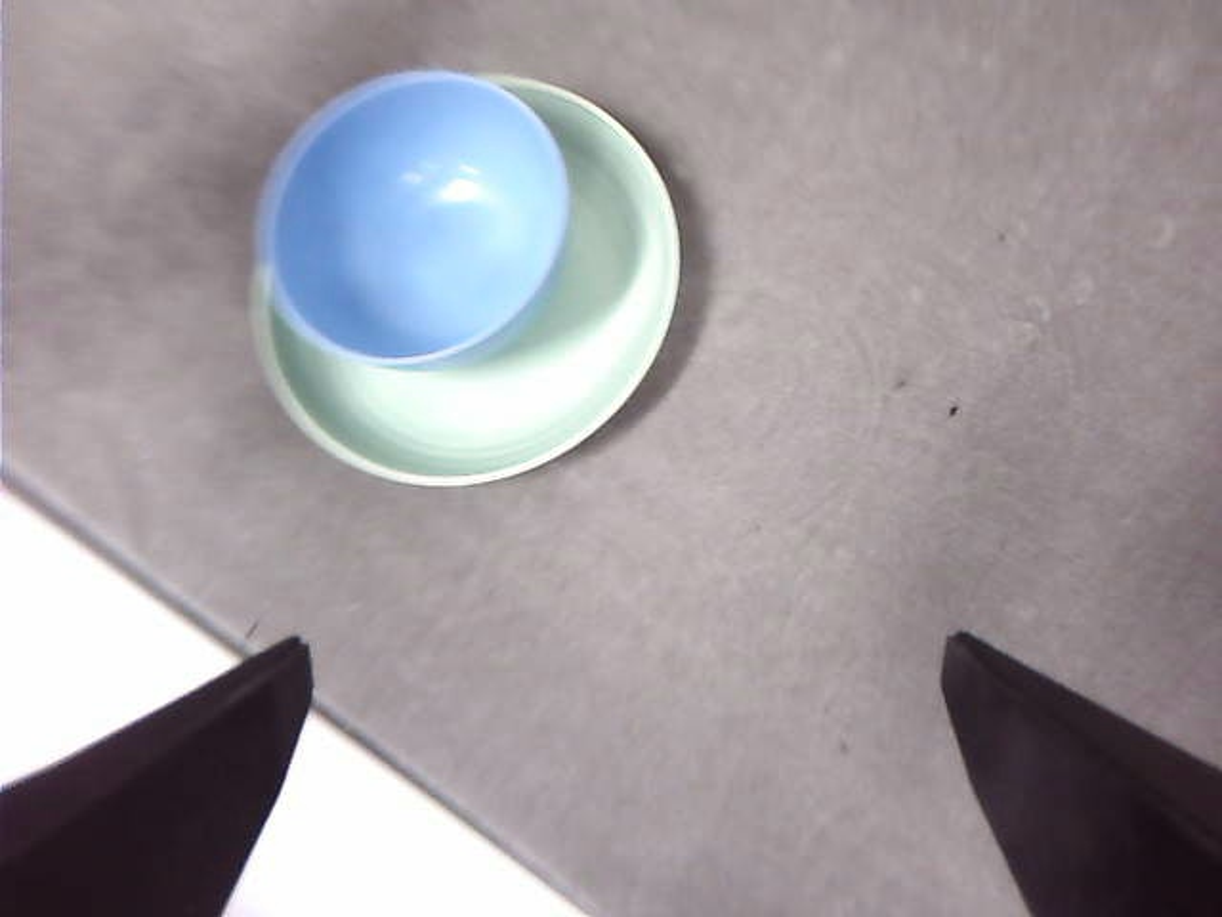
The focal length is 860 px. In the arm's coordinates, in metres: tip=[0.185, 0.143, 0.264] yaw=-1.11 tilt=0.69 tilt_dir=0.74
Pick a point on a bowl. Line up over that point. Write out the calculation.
Bowl: pixel (415, 213)
Where the gripper would land: (754, 698)
Offset right in the image ≈ -0.154 m
Offset up in the image ≈ 0.224 m
Image right, in the arm's axes = (cos(yaw), sin(yaw)) = (cos(-1.11), sin(-1.11)) = (0.445, -0.896)
Image up, in the arm's axes = (-sin(yaw), cos(yaw)) = (0.896, 0.445)
Move = offset right × image right + offset up × image up = -0.154 × (0.445, -0.896) + 0.224 × (0.896, 0.445) = (0.132, 0.238) m
Target = tip + move = (0.185, 0.143) + (0.132, 0.238) = (0.317, 0.381) m
Distance to move = √(0.132² + 0.238²) = 0.272 m
Already lined up (within 0.02 m)? 0.272 ≥ 0.02, so no
